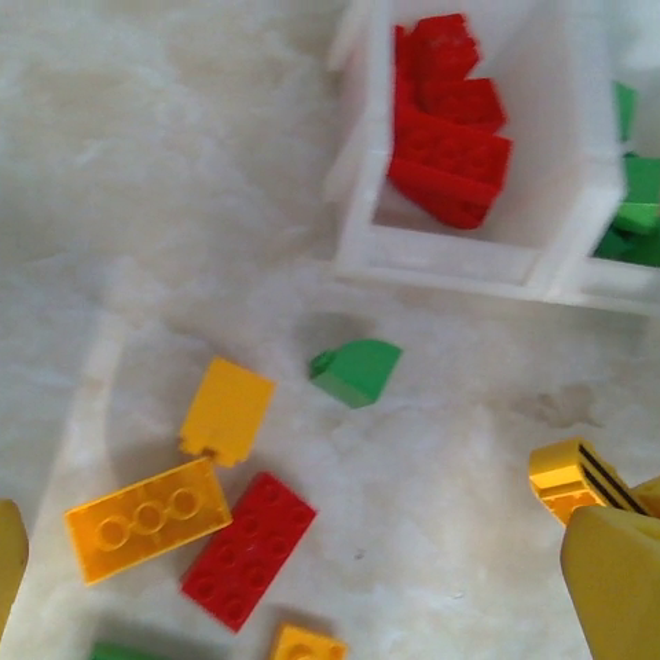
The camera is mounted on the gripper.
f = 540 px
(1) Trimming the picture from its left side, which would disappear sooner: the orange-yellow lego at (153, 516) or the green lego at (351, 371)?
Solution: The orange-yellow lego.
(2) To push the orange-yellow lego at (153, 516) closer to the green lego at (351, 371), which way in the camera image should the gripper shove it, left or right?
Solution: Right.
